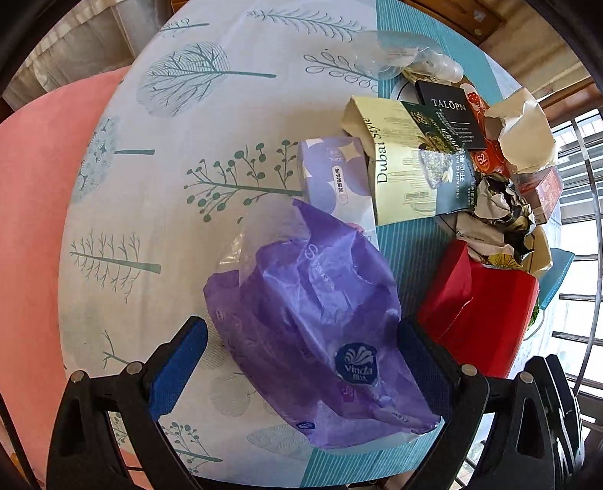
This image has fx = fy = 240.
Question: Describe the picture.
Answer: A gripper is held over a table with a plant-patterned cloth, where a crumpled purple plastic bag lies beside a pile of packaging, a red object and a clear bottle.

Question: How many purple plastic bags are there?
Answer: There is one purple plastic bag.

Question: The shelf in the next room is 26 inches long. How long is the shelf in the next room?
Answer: 26 inches

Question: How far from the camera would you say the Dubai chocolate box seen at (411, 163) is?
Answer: ~4.6 inches

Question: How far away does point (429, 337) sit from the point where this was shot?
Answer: ~3.3 inches

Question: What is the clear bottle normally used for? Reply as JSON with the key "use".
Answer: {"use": "holding drinks"}

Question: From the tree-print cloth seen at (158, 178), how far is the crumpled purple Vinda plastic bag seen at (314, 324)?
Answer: ~5.5 inches

